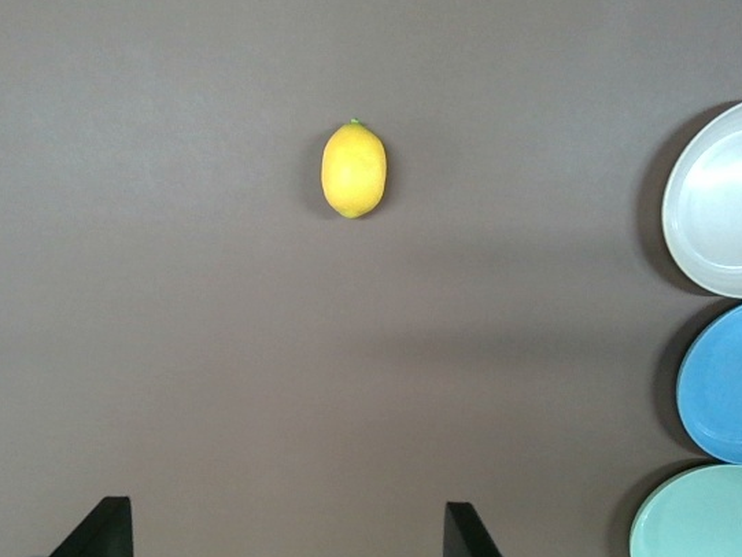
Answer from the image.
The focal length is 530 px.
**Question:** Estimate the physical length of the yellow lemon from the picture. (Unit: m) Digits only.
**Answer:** 0.09

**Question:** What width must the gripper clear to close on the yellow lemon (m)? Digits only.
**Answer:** 0.06

